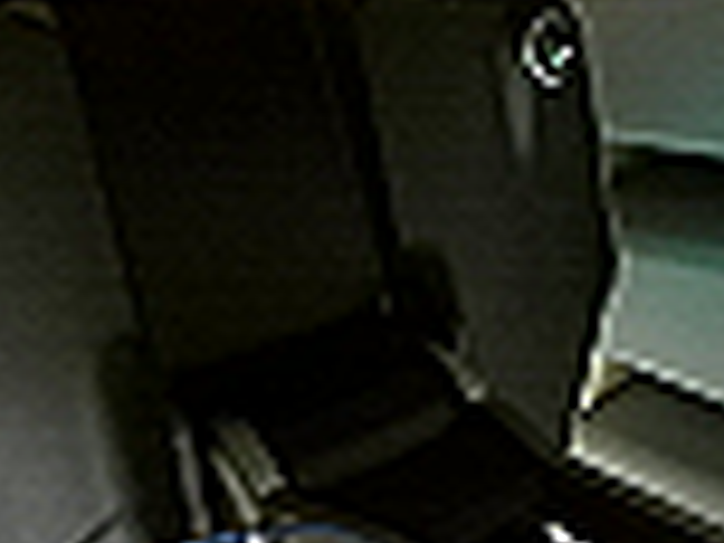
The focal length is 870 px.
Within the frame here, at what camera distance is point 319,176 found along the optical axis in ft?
2.087

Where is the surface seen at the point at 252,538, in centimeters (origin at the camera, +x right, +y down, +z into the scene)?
(-5.8, 14.6, 48.7)

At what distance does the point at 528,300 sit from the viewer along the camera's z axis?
0.705 metres

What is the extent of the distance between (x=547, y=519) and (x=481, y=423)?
0.092 metres

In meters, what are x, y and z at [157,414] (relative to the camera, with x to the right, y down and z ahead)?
(-0.118, 0.084, 0.534)

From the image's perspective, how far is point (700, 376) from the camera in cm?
98.9

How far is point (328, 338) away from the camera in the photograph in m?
0.627

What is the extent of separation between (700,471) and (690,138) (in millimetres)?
433

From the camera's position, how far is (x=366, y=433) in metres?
0.520

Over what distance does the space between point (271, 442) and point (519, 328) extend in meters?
0.273

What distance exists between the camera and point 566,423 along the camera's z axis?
0.740m

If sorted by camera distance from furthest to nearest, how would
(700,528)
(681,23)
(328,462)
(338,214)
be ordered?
(681,23), (338,214), (328,462), (700,528)

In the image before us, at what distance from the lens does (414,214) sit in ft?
2.108

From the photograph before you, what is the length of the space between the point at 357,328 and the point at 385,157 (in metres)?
0.126

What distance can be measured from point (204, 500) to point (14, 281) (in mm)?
162

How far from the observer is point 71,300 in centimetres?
52.5

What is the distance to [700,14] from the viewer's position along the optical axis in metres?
0.825

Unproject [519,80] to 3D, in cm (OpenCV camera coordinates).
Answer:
(12.7, -15.4, 68.2)

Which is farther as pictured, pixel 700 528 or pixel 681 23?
pixel 681 23

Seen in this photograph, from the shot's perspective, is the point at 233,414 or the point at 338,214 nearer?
the point at 233,414

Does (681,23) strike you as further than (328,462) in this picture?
Yes

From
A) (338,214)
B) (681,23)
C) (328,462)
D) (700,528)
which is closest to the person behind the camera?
(700,528)

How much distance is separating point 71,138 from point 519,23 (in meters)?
0.349
